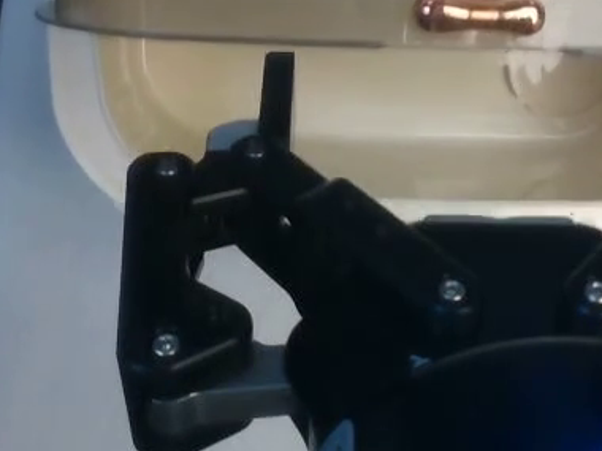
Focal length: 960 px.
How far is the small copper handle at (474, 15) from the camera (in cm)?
32.7
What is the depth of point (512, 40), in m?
0.333
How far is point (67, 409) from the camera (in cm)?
65.5
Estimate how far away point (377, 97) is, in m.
0.605
